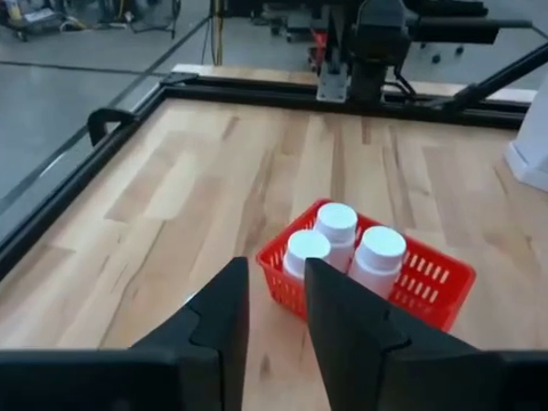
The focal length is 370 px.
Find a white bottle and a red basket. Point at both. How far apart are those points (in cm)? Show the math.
White bottle: at (381, 249), depth ~ 30.2 cm
Red basket: at (435, 281), depth ~ 32.4 cm
Gap in the image plane ~ 6.4 cm
Depth gap = 32.4 - 30.2 = 2.2 cm
Straight-line distance = sqrt(gap in the image plane**2 + depth gap**2) = sqrt(6.4**2 + 2.2**2) = 6.8 cm
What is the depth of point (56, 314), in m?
0.342
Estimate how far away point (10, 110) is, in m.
2.619
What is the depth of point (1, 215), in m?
1.762
